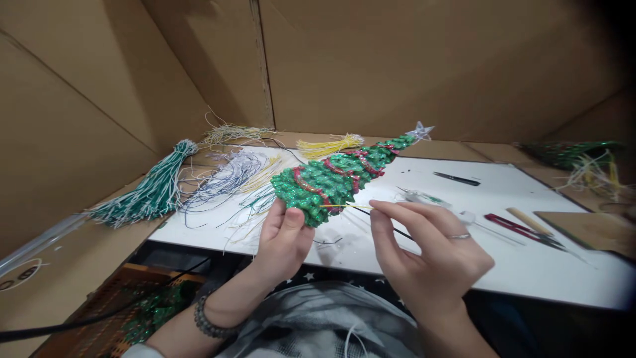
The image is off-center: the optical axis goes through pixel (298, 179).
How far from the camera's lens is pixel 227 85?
522 mm

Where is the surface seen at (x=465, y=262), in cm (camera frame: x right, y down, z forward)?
(10.9, 7.2, 10.3)

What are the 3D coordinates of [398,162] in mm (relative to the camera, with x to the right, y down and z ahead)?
(308, -69, 485)

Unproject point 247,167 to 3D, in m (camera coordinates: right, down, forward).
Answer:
(-0.142, -0.045, 0.438)

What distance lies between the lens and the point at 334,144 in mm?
500

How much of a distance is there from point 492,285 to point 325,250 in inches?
8.90

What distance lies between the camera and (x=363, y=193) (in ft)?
1.223

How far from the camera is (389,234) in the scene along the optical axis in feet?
0.459

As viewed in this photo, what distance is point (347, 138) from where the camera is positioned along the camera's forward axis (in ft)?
1.740

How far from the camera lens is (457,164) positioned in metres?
0.476

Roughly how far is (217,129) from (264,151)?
274mm

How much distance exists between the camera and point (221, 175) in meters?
0.405

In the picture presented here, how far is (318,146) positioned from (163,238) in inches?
18.21

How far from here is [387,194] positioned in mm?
364

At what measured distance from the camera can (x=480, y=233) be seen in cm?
28.0

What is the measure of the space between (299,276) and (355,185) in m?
0.361
